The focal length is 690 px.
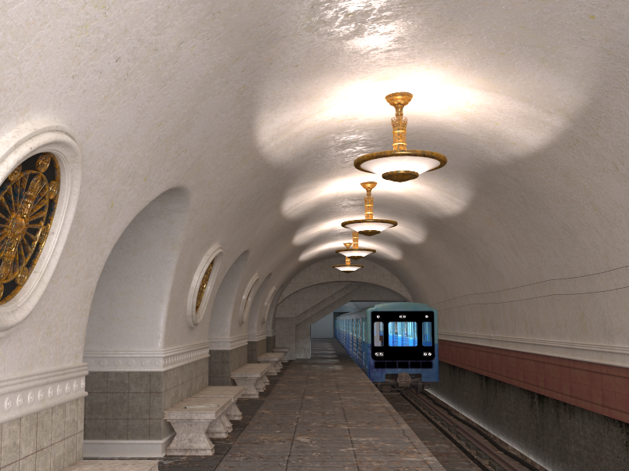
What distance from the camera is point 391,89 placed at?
7452 millimetres

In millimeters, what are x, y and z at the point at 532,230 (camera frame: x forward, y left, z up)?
(10465, -3260, 74)

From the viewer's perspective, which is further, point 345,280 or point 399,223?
point 345,280

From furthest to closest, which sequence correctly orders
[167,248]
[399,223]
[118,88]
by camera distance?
[399,223] → [167,248] → [118,88]

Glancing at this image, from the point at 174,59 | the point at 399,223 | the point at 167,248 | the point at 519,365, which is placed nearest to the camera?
the point at 174,59

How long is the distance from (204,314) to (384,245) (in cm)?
1099

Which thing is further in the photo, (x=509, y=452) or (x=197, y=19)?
(x=509, y=452)

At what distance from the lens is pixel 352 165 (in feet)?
35.8

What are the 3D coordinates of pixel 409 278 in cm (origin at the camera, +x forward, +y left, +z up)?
(2421, -330, -152)

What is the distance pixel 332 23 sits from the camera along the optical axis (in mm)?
5501

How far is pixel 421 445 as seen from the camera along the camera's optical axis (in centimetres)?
861

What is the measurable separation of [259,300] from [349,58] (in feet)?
46.2

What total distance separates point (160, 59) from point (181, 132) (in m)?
1.27

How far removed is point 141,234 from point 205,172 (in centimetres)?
124

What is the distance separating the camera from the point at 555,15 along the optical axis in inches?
212

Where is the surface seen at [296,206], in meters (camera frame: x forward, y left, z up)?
(12.72, 0.33, 0.54)

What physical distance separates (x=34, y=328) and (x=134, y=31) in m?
1.95

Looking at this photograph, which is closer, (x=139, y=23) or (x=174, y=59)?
(x=139, y=23)

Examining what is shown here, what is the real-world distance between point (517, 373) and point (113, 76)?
11049mm

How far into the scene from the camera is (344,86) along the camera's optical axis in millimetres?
7104

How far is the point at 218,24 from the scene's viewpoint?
461 cm

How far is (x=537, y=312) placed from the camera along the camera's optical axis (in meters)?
11.8

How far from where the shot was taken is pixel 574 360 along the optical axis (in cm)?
1027
